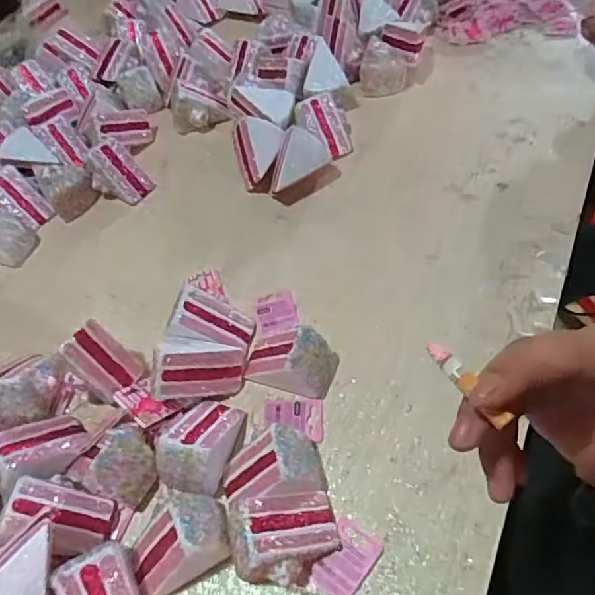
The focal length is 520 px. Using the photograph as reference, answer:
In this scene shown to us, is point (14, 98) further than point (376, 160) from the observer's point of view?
Yes

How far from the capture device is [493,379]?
0.703 ft

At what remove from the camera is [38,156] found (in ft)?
2.476

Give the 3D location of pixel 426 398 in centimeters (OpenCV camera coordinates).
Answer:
(13.1, 10.3, 52.8)

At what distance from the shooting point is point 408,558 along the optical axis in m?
0.446

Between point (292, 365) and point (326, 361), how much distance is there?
0.053 meters

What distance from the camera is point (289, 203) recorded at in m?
0.718

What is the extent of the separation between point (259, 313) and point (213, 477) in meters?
0.201

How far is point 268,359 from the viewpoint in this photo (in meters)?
0.533

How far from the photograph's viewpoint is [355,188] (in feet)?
2.340

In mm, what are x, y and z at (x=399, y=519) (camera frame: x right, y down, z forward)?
(90, 197, 462)

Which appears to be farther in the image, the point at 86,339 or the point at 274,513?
the point at 86,339

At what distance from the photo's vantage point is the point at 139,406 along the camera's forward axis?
0.540 m

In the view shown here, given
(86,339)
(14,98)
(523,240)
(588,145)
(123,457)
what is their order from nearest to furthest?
(123,457) < (86,339) < (523,240) < (588,145) < (14,98)

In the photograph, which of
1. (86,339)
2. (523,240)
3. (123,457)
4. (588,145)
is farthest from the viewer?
(588,145)

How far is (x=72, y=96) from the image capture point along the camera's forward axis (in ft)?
2.839

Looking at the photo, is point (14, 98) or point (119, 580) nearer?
point (119, 580)

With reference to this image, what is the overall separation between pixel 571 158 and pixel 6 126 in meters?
0.829

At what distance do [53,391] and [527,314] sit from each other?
515 mm

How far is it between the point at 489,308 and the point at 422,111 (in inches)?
13.99

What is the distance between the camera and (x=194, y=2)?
0.990 m

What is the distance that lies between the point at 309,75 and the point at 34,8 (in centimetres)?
67.1

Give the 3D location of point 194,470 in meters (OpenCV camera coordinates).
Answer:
(-0.093, 0.156, 0.472)
